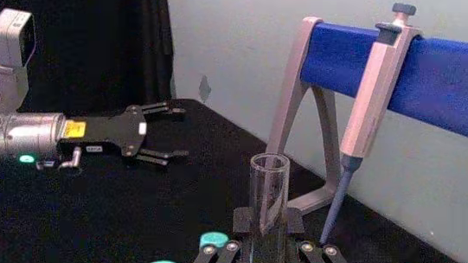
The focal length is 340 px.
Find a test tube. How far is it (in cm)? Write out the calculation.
Pixel: (269, 218)
Endpoints: (250, 220), (286, 220)
Size in pixels = 286 - 250 = 36 px
Physical size ~ 1.5 cm
Distance from the camera = focal length * physical size / size in pixels = 340 * 1.5 / 36 = 14.2 cm
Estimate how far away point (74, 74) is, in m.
0.95
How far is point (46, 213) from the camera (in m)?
0.47
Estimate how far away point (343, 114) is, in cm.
52.3
